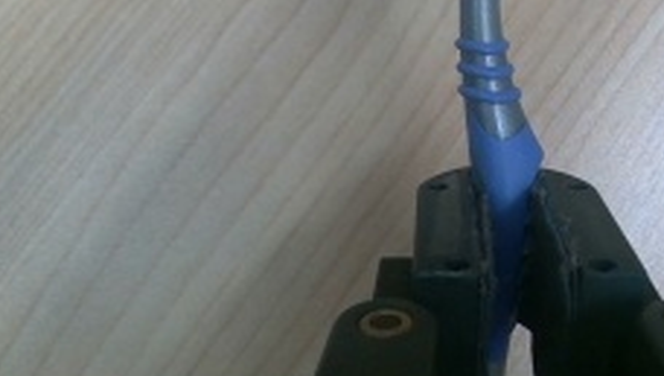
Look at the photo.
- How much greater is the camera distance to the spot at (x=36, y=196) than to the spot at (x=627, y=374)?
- Approx. 7.6 cm.
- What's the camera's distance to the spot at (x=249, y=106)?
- Approx. 14.1 cm.
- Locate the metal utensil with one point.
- (x=484, y=30)
